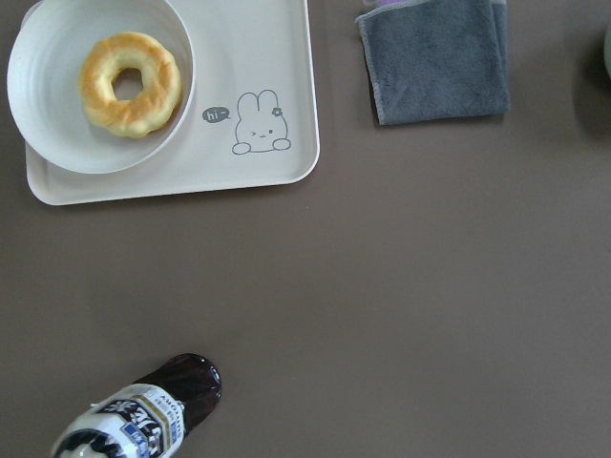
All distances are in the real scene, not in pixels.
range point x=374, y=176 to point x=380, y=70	4.0 inches
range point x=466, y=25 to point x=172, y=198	13.2 inches
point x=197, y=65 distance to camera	18.0 inches
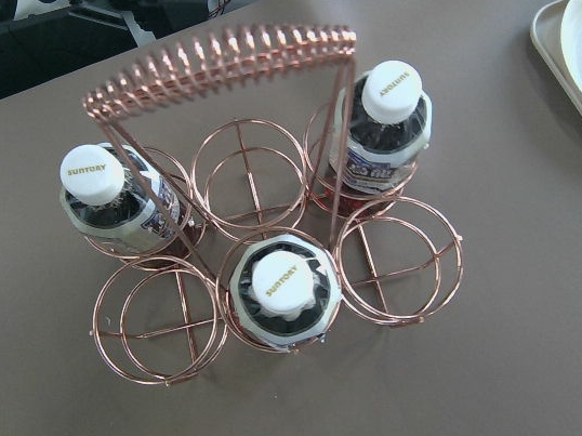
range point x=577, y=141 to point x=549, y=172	1.8 inches
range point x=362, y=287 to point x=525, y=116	9.3 inches
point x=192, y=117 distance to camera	20.0 inches
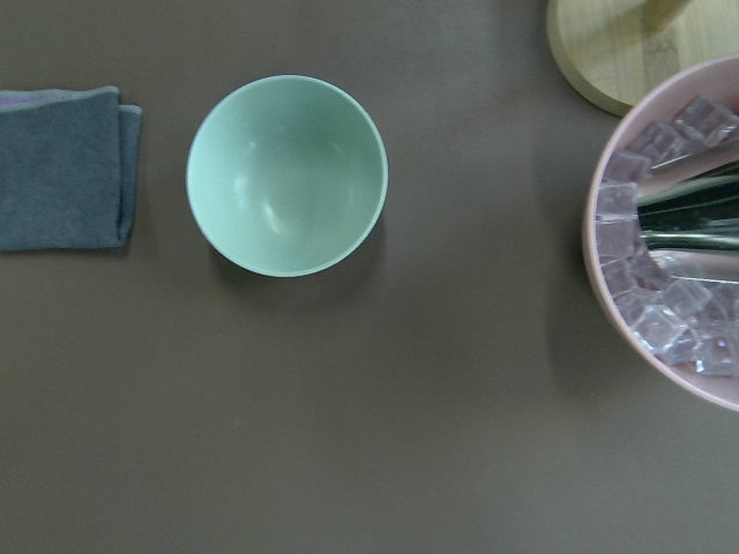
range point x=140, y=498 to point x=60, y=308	6.3 inches
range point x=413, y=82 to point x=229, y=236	7.1 inches
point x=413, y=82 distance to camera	15.9 inches
